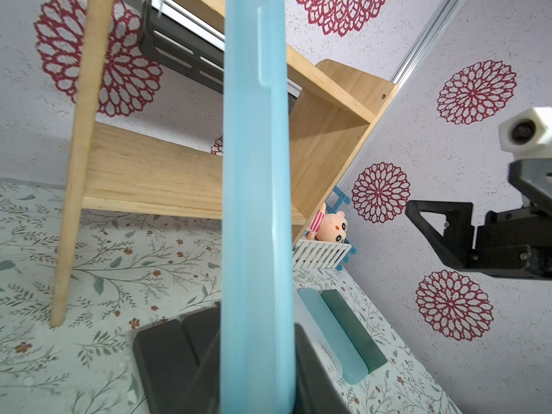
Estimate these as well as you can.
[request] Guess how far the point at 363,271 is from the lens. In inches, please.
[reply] ~34.7 in
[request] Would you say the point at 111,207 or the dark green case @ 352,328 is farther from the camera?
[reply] the dark green case @ 352,328
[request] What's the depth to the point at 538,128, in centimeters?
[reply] ~22.7 cm
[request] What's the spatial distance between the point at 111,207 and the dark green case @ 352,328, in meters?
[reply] ~0.593 m
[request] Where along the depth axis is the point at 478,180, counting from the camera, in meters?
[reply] ~0.671 m
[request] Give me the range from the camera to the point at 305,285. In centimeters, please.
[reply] ~65.1 cm
